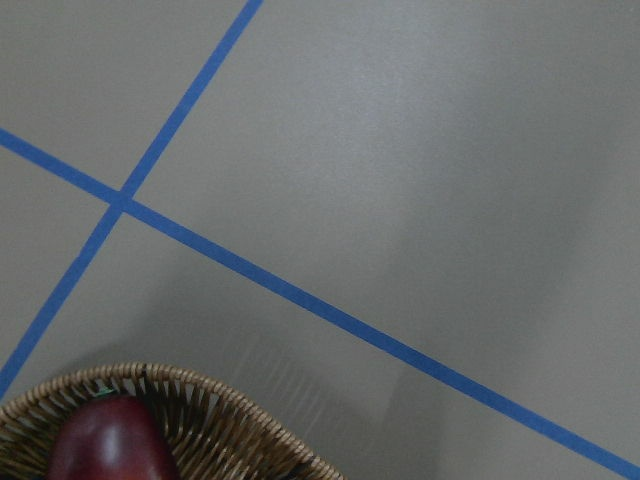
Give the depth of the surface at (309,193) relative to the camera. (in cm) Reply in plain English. That's 32 centimeters.
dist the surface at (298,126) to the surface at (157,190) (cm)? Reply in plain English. Just about 11 centimeters.
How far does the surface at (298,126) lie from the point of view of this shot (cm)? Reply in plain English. Somewhere near 33 centimeters.
